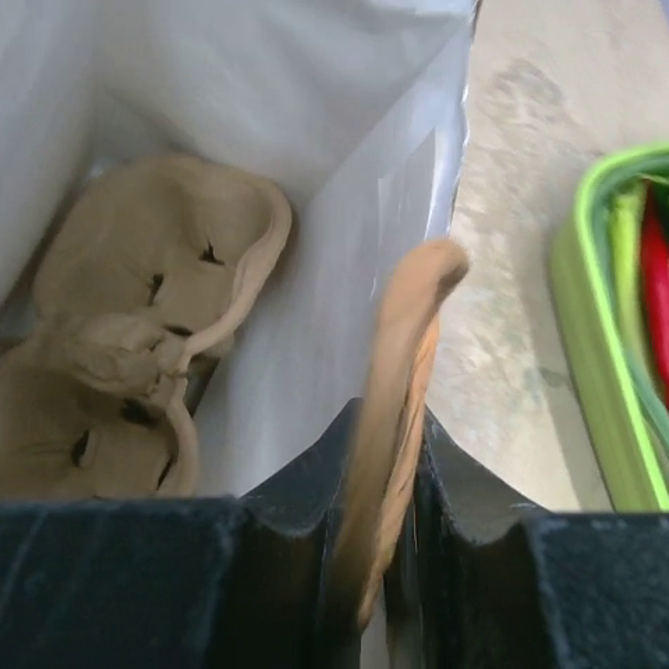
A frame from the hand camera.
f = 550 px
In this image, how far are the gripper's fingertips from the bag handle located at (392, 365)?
0.065 m
